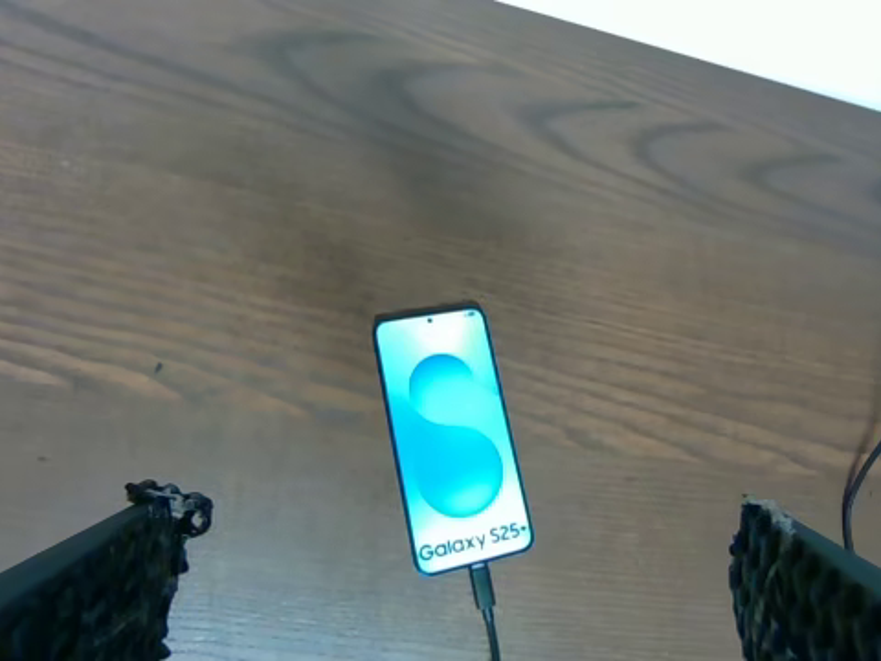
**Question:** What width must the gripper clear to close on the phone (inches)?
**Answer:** Around 3.0 in across.

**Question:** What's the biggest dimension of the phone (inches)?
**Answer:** I make the phone about 6.3 in.

